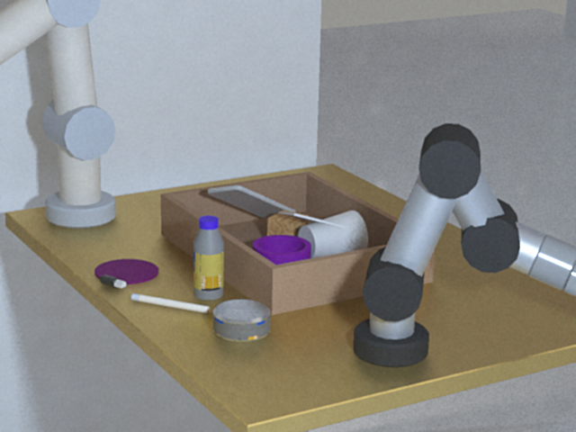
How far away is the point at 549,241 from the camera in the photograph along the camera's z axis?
1.94m

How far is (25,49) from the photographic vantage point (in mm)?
2557

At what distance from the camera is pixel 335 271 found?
2161mm

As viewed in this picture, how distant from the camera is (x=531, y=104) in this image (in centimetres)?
614.3

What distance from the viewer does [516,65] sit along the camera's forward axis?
687.5cm

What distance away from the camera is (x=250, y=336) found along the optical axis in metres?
2.02

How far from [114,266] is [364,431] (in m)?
1.14

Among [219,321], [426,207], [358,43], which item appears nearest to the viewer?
[426,207]

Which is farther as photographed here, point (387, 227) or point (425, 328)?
point (387, 227)

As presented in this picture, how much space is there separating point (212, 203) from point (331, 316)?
0.44 meters

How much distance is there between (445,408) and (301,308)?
51.25 inches

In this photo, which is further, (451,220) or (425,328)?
(451,220)

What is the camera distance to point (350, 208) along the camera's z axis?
2.44 m

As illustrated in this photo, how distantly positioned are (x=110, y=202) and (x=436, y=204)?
798 millimetres

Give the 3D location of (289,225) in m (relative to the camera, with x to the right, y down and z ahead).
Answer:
(0.002, 0.016, 2.364)

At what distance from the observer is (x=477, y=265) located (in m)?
1.95

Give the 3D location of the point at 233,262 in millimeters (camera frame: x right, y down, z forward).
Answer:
(-86, 74, 2215)
